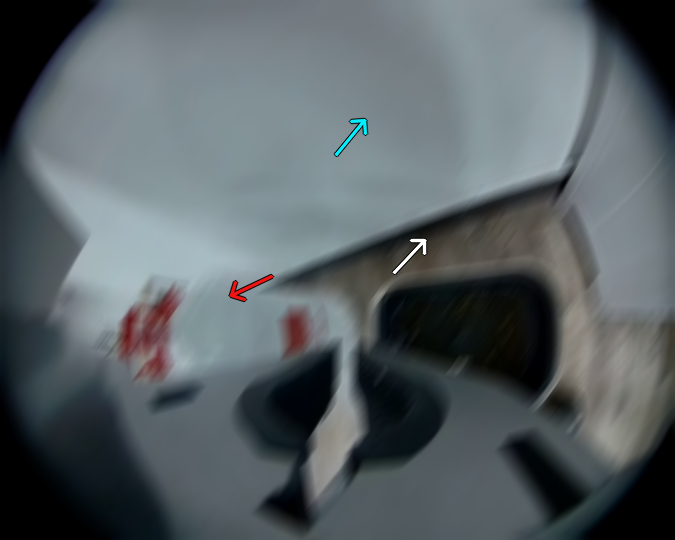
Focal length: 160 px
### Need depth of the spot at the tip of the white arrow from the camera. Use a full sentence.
As far as I can tell, the spot at the tip of the white arrow is 15.0 in from the camera.

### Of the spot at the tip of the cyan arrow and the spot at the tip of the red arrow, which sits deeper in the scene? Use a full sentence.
When the spot at the tip of the cyan arrow and the spot at the tip of the red arrow are compared by camera distance, the farther is the spot at the tip of the red arrow.

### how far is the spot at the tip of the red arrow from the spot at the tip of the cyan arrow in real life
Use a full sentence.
Measured point to point, the spot at the tip of the cyan arrow and the spot at the tip of the red arrow are 13.8 in apart.

